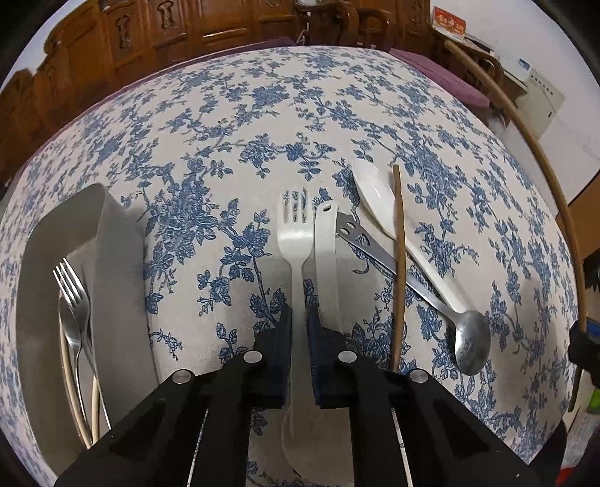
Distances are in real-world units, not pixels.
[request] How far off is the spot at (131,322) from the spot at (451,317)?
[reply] approx. 19.8 cm
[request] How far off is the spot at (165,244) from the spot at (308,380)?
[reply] approx. 13.4 cm
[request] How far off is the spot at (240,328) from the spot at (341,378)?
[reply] approx. 7.4 cm
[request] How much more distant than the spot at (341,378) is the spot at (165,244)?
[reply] approx. 7.7 cm
